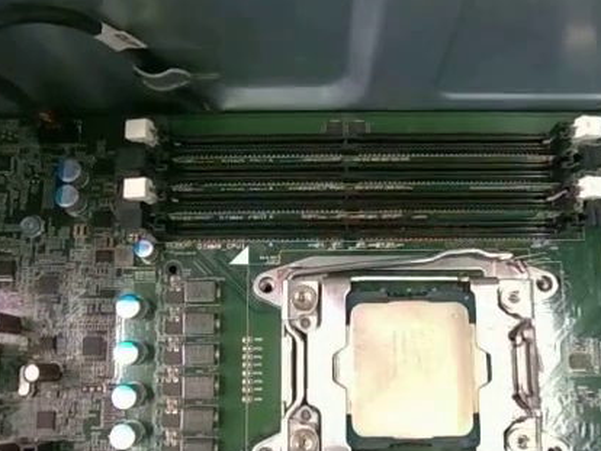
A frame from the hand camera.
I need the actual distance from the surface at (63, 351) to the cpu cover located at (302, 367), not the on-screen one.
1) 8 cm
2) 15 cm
1)
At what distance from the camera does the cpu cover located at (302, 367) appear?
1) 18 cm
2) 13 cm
1)
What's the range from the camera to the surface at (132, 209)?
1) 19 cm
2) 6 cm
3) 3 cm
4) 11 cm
1)
